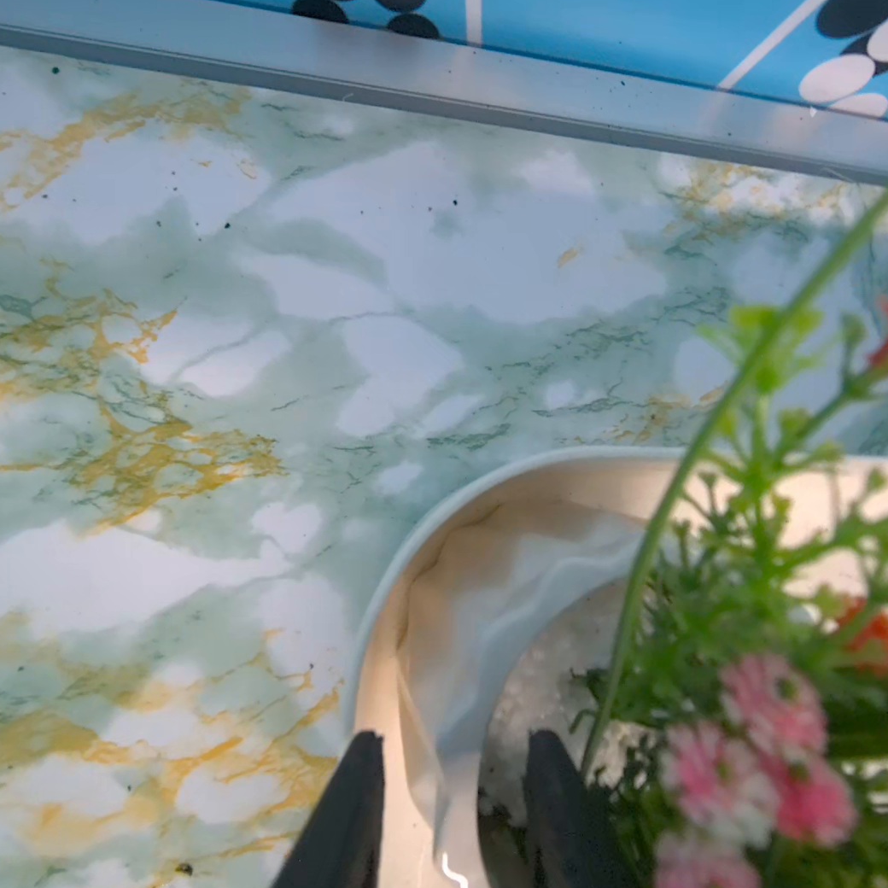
### To point the jaws dead-on at the metal strip seen at (3, 4), how much should they move horizontally and vertically in the gripper's frame?
left by 13.5 cm, then up by 12.0 cm

### How far into the scene is the metal strip seen at (3, 4), counting from the camera?
17.5 cm

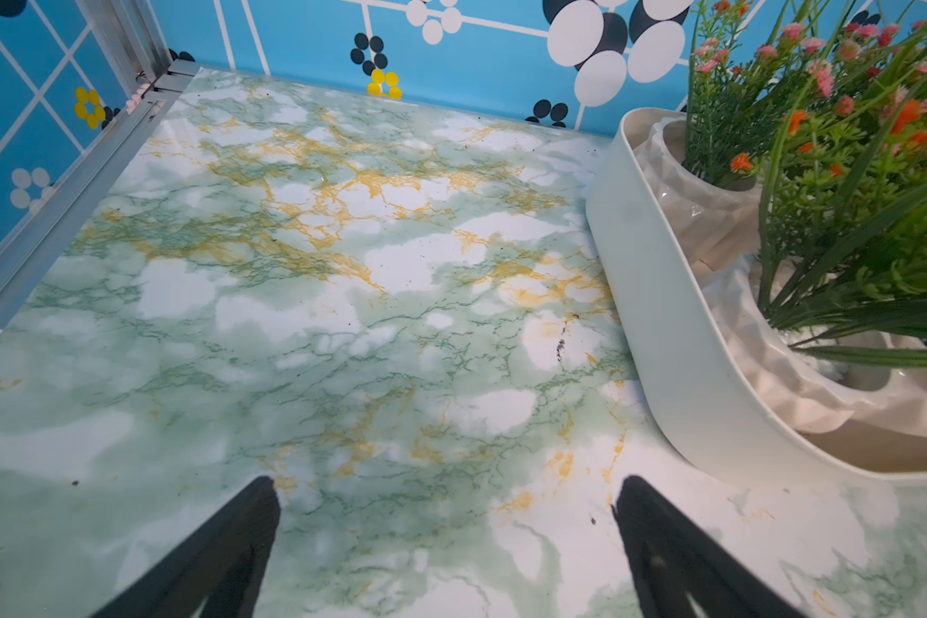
### To point the jaws dead-on at the orange-flowered potted gypsophila seen at (817, 309), how much should they move horizontally and vertically in the gripper's frame?
right by 17.9 cm, then up by 0.7 cm

### How far into the scene is the orange-flowered potted gypsophila seen at (817, 309), counting from the camera?
16.7 cm

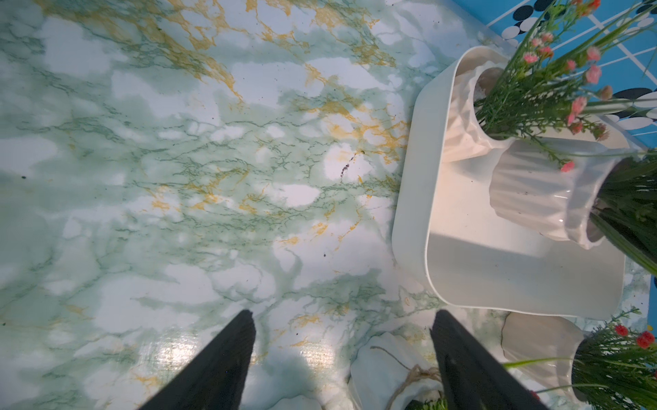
### To point the jaws dead-on at the neighbour pot seen at (384, 363), how much should they move horizontally and vertically in the gripper's frame?
right by 4.5 cm, then down by 15.9 cm

### How far into the scene is the neighbour pot seen at (384, 363), counting from the camera?
23.0 cm

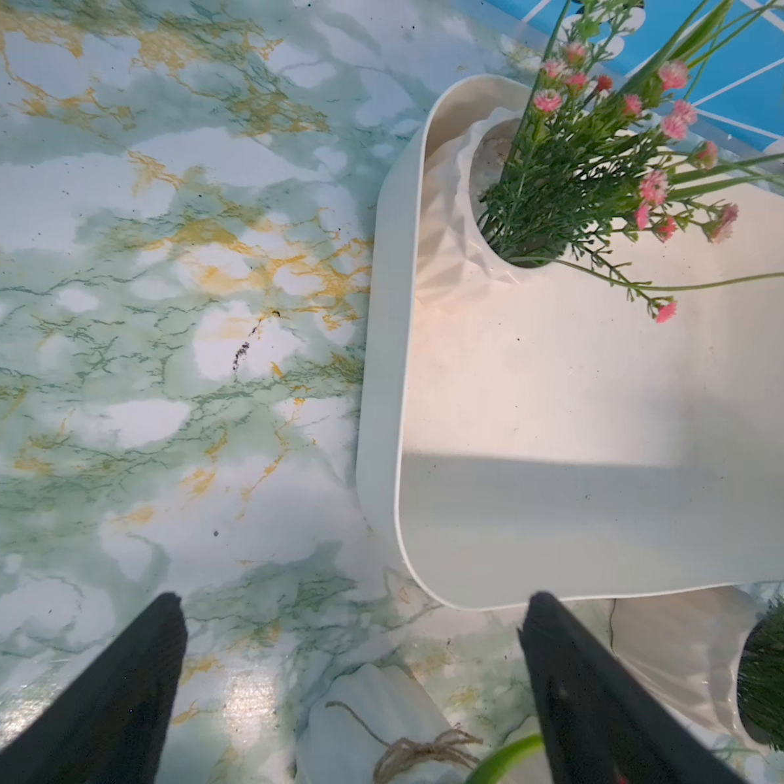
### To point the jaws dead-on at the white ribbed pot seen at (680, 635), how much should they move horizontally and vertically in the gripper's frame?
right by 22.9 cm, then down by 20.1 cm

### How far into the scene is the white ribbed pot seen at (680, 635), counting from the camera?
30.1 cm

